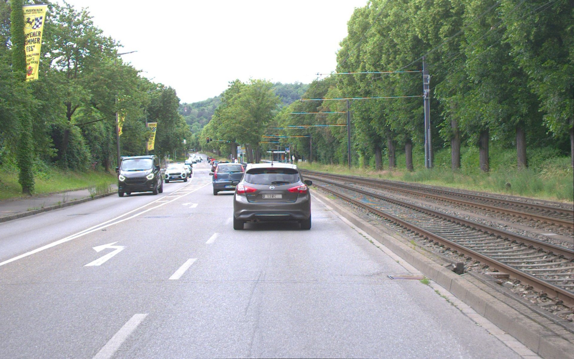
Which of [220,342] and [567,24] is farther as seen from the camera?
[567,24]

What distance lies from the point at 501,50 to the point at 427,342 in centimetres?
4293

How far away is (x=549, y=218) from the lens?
25990 millimetres

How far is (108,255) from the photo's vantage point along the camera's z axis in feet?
55.8

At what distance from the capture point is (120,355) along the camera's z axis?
316 inches

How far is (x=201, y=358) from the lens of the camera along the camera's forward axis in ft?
26.2

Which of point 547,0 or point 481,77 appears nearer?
point 547,0

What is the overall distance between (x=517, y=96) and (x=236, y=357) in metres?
44.6

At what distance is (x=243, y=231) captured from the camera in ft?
74.4

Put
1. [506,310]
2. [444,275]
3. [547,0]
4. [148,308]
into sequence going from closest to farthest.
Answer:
[506,310], [148,308], [444,275], [547,0]

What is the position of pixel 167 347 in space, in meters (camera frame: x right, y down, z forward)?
(-0.97, 1.40, 8.42)

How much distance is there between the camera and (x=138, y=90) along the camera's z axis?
2828 inches

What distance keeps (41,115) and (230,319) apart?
32.9m

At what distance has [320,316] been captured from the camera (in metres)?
10.1

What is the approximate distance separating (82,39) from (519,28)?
124ft

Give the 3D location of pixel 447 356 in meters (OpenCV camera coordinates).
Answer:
(1.26, 1.39, 7.96)

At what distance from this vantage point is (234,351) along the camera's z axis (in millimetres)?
8193

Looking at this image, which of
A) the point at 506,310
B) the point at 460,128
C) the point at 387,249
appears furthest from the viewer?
the point at 460,128

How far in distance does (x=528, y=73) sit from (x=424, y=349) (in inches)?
1739

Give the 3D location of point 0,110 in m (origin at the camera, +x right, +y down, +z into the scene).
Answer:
(-11.19, -2.54, 40.32)

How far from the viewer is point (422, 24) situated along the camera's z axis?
66399 mm

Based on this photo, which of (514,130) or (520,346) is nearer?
(520,346)

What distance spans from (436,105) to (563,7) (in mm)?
30410
